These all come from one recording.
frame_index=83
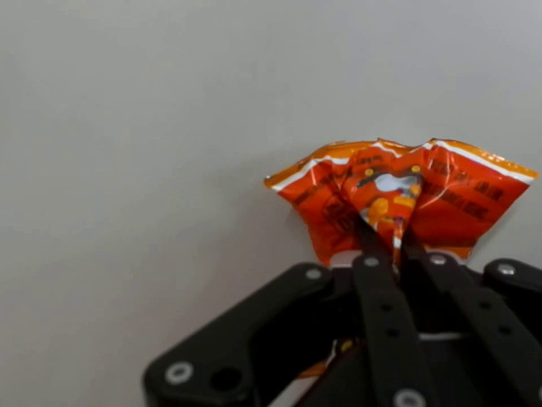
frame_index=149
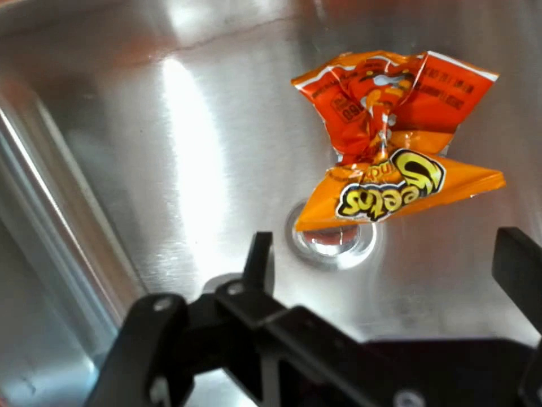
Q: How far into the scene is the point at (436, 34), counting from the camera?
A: about 218 mm
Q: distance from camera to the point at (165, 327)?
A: about 101 mm
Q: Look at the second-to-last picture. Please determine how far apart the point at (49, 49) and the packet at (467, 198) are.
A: about 182 mm
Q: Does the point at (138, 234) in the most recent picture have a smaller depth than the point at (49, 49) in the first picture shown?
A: no
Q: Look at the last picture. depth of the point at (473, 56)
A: about 219 mm
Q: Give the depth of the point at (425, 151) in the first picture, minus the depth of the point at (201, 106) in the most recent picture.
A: -106 mm
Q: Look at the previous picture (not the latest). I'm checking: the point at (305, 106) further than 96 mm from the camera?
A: yes
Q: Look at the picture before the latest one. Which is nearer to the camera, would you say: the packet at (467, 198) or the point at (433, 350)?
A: the point at (433, 350)
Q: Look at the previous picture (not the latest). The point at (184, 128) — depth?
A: about 194 mm
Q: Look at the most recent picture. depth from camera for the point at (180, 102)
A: about 260 mm
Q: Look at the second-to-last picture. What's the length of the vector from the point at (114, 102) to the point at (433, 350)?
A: about 166 mm
